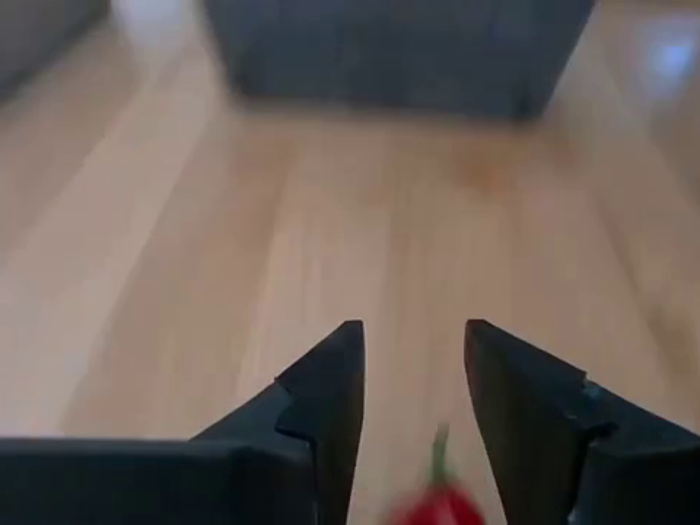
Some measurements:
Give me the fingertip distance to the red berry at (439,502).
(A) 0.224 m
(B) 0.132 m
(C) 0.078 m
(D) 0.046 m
D
